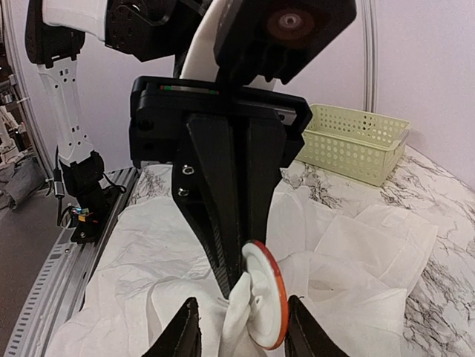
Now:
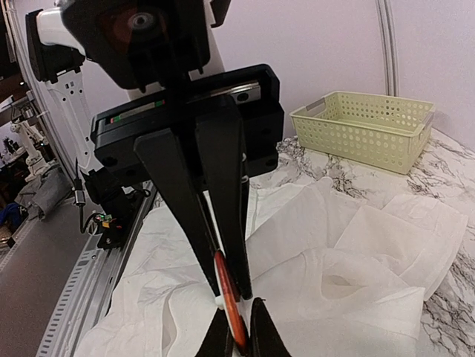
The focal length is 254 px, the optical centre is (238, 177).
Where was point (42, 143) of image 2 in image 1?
[17, 131]
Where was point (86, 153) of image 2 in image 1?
[70, 144]
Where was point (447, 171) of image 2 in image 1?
[419, 185]
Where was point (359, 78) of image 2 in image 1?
[339, 93]
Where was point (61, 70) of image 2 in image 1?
[56, 55]
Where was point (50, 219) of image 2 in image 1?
[21, 209]
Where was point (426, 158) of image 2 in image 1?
[399, 172]
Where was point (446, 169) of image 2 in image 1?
[418, 183]
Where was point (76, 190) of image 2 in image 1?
[56, 180]
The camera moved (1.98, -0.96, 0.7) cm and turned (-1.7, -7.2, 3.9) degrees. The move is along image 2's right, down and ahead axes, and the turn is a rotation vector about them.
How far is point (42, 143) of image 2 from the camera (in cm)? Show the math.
In image 1: (17, 131)
Lens distortion: too large to triangulate
Depth by eye ≈ 102.8 cm
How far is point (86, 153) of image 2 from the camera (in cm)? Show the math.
In image 1: (70, 144)
Lens distortion: too large to triangulate
Depth by eye ≈ 41.0 cm
